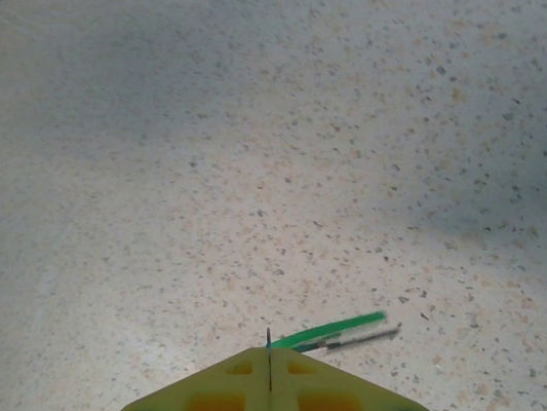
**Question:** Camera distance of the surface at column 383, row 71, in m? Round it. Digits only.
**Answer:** 0.22

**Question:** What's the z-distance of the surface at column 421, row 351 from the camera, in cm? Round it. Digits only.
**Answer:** 18

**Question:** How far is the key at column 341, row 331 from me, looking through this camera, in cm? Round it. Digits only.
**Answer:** 20

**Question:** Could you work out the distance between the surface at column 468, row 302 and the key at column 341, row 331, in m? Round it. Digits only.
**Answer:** 0.06

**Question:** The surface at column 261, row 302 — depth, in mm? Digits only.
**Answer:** 234

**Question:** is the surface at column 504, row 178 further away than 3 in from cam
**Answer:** Yes

